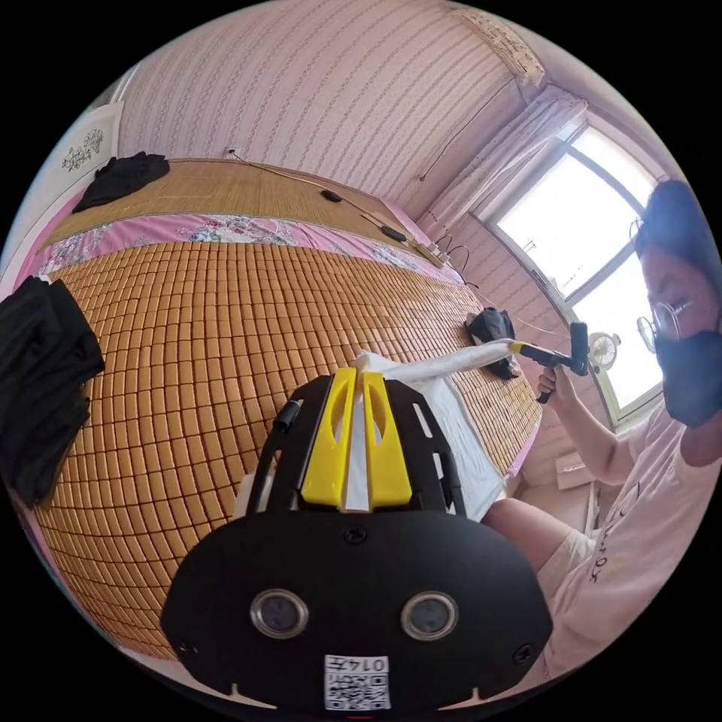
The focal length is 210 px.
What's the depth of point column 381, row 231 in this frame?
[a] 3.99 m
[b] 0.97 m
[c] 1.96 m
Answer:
b
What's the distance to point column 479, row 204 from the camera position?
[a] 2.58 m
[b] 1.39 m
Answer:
b
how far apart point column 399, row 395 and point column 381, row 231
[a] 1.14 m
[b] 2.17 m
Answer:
a
